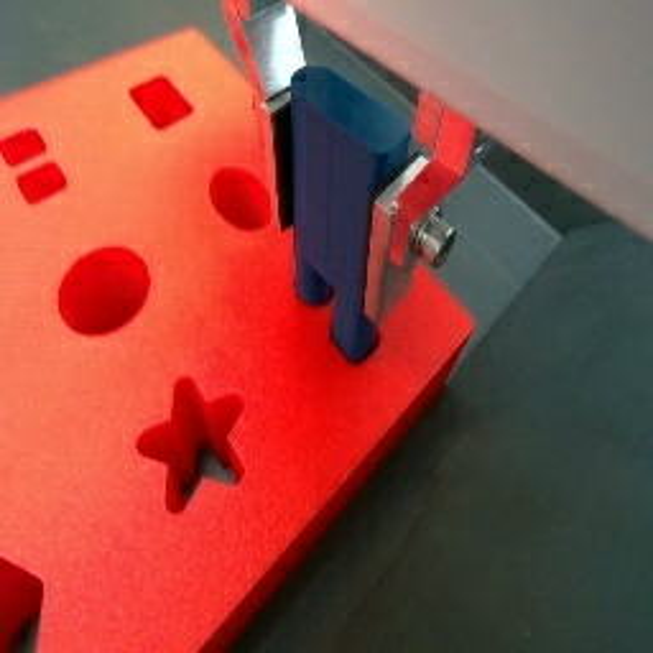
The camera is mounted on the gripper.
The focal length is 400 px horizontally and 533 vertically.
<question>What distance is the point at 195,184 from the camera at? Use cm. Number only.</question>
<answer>19.6</answer>
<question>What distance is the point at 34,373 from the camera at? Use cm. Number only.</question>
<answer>14.6</answer>
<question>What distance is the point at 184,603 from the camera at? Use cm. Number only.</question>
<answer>11.9</answer>
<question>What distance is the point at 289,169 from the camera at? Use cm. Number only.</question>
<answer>13.9</answer>
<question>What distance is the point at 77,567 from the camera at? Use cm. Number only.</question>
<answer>12.1</answer>
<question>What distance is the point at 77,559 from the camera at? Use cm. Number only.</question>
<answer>12.1</answer>
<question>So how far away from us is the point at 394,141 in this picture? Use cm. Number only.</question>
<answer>10.9</answer>
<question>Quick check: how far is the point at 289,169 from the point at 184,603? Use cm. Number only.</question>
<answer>11.0</answer>
